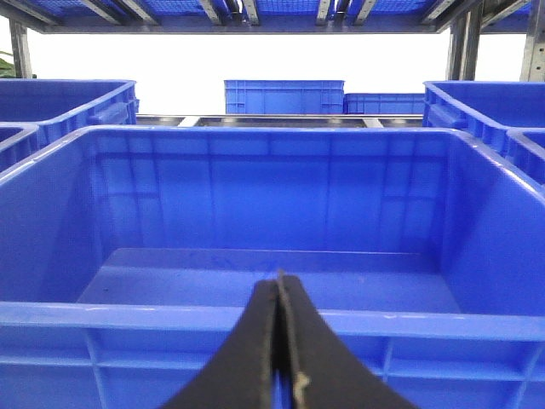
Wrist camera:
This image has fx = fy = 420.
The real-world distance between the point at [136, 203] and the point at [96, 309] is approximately 13 in.
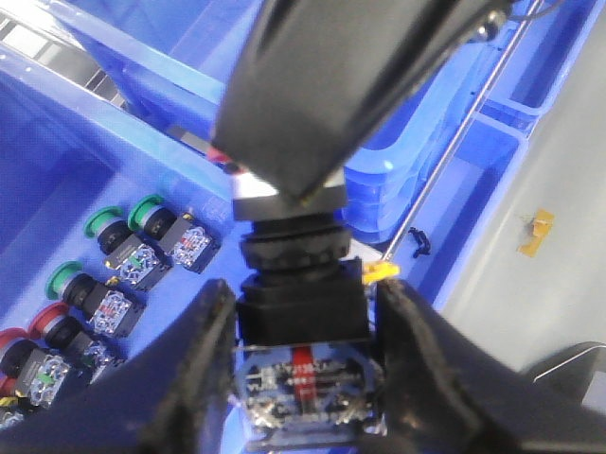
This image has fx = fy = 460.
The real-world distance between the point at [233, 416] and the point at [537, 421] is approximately 3 in.
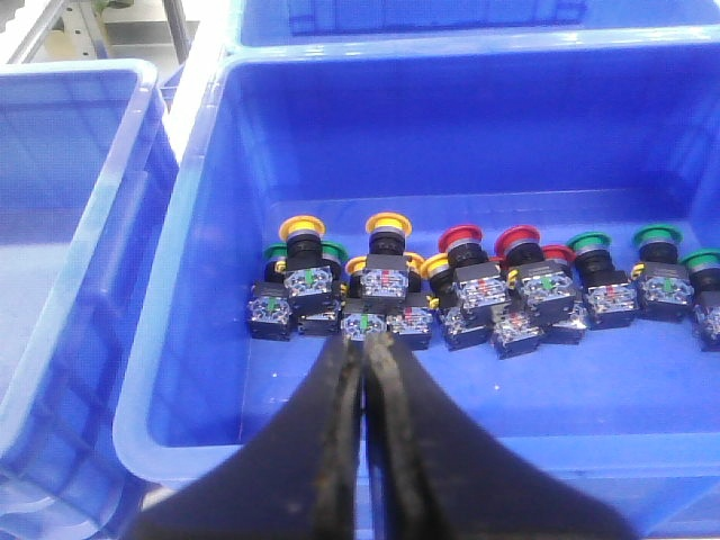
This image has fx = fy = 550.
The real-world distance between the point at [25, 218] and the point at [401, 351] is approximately 22 in.
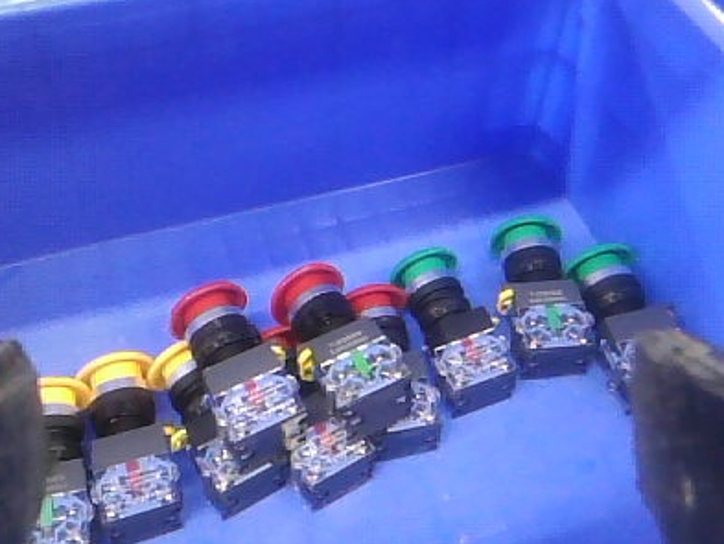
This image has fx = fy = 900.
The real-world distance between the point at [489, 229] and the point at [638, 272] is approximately 3 in.
